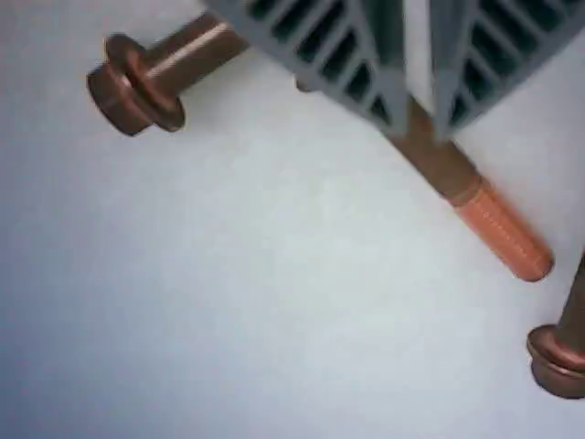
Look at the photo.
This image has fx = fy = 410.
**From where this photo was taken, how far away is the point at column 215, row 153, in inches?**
about 8.4 in

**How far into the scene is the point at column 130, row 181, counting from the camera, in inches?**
about 8.4 in

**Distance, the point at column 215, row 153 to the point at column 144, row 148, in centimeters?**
about 3.6 cm

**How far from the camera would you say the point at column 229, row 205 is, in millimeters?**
about 214 mm

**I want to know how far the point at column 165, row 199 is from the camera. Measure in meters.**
about 0.213 m

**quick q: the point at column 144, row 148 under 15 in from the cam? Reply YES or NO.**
YES

